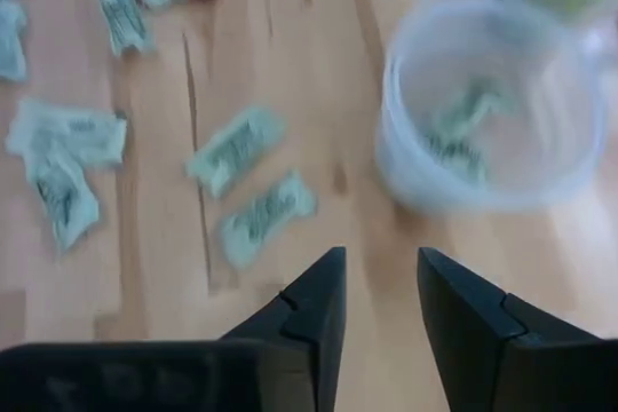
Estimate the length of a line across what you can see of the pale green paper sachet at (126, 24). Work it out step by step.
Actual size ~ 2.0 cm
Opposite edges: (109, 29), (143, 20)
Size in the image = sqrt((143 - 109)**2 + (29 - 20)**2) = 35 px
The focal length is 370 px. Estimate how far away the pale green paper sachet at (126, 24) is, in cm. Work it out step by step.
Distance from the camera = focal length * actual size / size in the image = 370 * 2.0 / 35 = 21.1 cm
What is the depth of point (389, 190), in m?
0.23
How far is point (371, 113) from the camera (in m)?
0.25
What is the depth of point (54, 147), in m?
0.20
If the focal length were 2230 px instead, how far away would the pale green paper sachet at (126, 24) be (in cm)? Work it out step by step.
Distance from the camera = focal length * actual size / size in the image = 2230 * 2.0 / 35 = 127.4 cm
